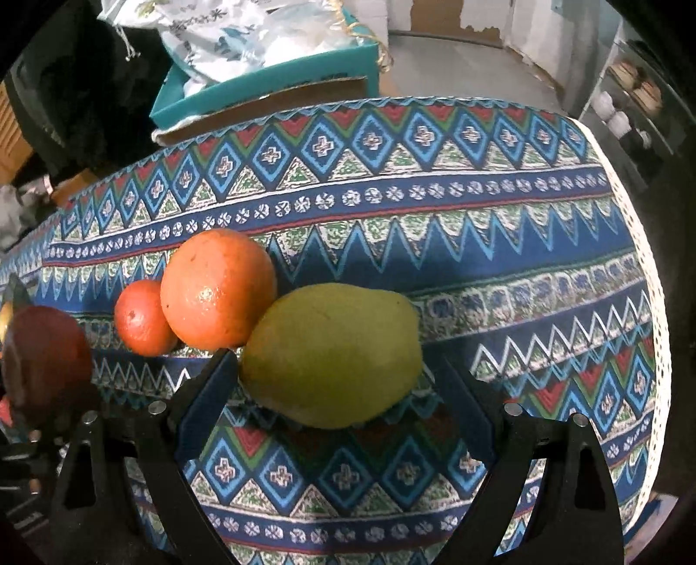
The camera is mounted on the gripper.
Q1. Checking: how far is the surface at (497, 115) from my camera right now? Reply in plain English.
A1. Close to 0.153 m.

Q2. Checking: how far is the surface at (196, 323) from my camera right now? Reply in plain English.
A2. Close to 0.108 m.

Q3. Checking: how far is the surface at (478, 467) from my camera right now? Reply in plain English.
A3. Close to 0.106 m.

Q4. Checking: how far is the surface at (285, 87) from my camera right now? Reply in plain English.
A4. Close to 0.296 m.

